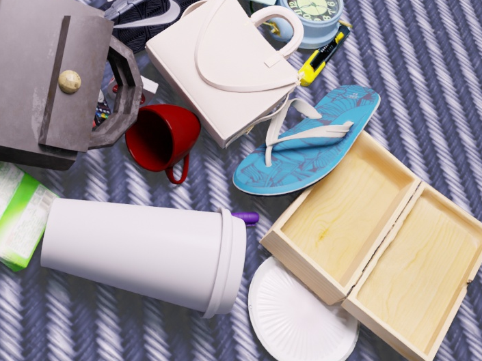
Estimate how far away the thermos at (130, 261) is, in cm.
73.7
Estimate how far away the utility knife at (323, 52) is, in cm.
102.4
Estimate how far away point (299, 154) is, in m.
0.860
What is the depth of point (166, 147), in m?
0.798
